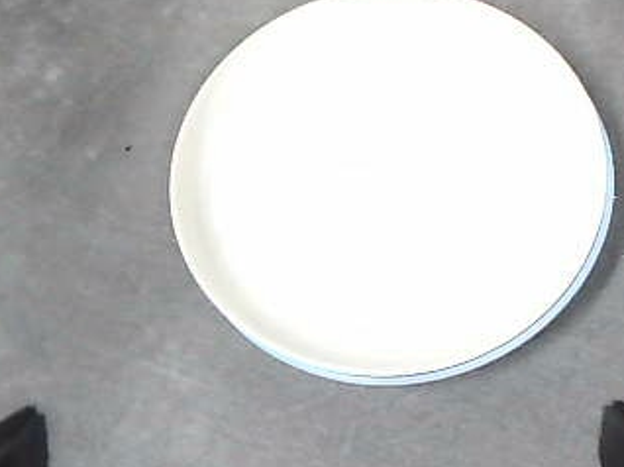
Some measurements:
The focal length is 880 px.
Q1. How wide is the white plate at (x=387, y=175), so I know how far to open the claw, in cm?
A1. Looks like 20.3 centimeters.

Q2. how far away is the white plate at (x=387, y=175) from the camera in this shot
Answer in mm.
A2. 440 millimeters from the camera.

